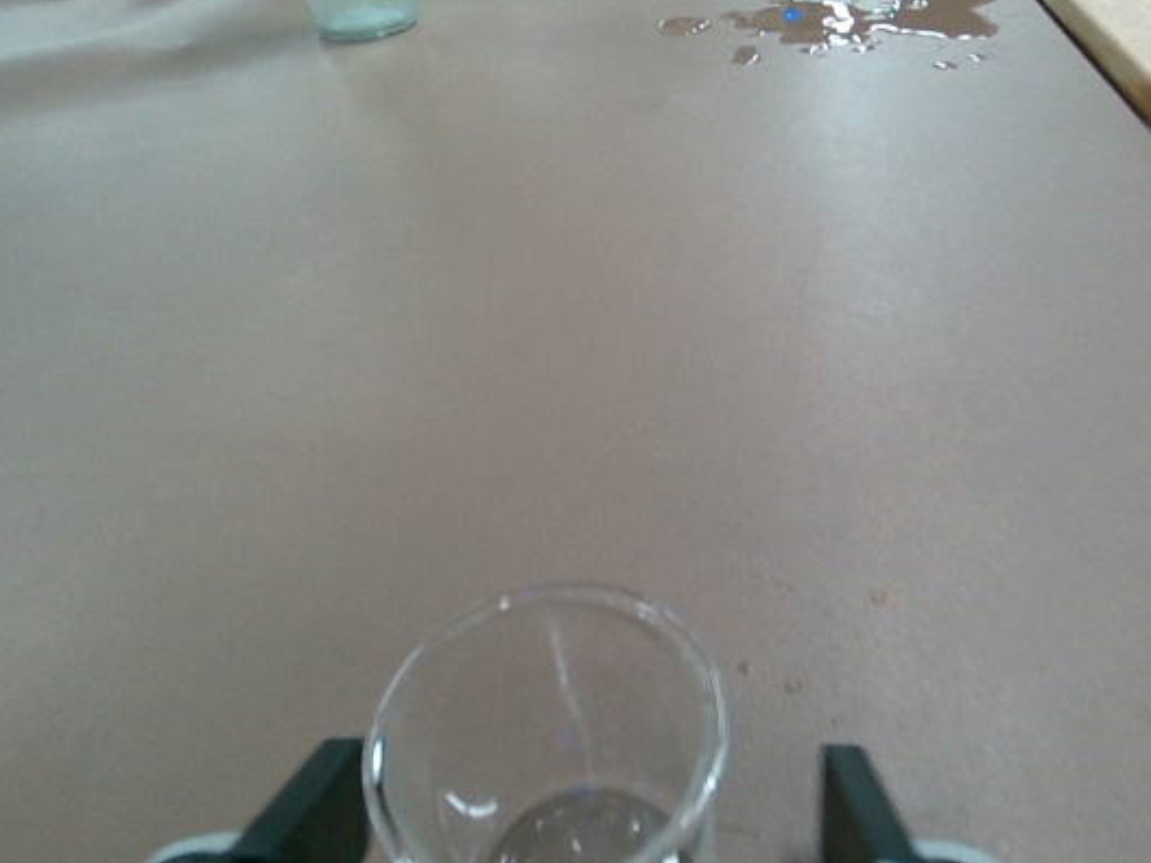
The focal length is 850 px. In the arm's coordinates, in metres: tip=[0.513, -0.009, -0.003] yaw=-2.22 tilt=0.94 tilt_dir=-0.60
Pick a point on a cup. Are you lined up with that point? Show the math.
Cup: pixel (547, 746)
Where the gripper would land, going straight down: (600, 767)
Error right in the picture ≈ -0.009 m
Error up in the picture ≈ 0.000 m
Picture right, in the arm's axes = (cos(yaw), sin(yaw)) = (cos(-2.22), sin(-2.22)) = (-0.605, -0.797)
Picture up, in the arm's axes = (-sin(yaw), cos(yaw)) = (0.797, -0.605)
Move = error right × picture right + error up × picture up = -0.009 × (-0.605, -0.797) + 0.000 × (0.797, -0.605) = (0.005, 0.007) m
Goal = tip + move = (0.513, -0.009) + (0.005, 0.007) = (0.518, -0.002) m
Distance to move = √(0.005² + 0.007²) = 0.009 m
Lined up (within 0.02 m)? 0.009 < 0.02, so yes
